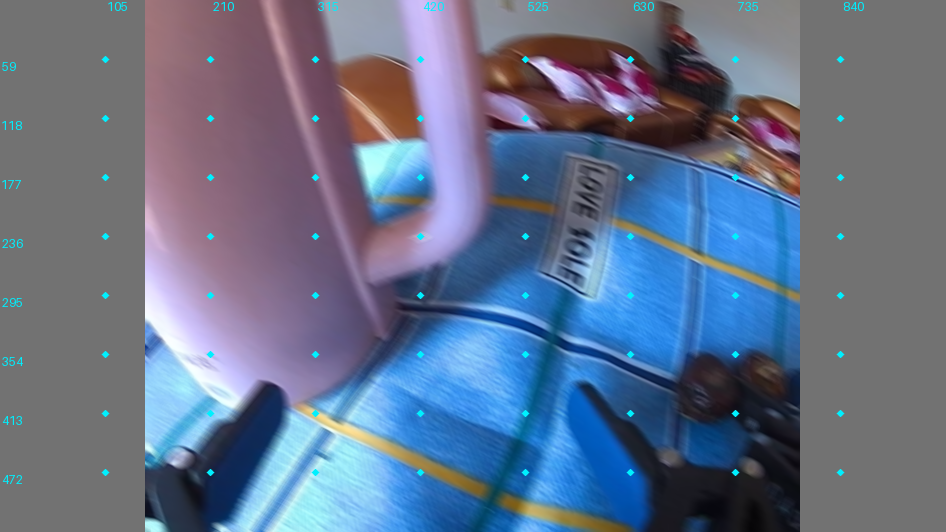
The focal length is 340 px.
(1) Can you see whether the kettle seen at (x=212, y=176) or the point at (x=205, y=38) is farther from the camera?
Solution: kettle seen at (x=212, y=176)
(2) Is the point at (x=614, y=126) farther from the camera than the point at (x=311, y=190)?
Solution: yes
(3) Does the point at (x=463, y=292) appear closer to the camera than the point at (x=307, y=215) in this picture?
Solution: no
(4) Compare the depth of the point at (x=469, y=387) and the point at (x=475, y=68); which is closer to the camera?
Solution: point at (x=475, y=68)
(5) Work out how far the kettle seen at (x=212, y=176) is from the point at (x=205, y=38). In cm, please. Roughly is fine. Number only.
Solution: 5
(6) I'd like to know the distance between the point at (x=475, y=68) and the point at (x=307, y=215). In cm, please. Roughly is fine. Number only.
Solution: 8
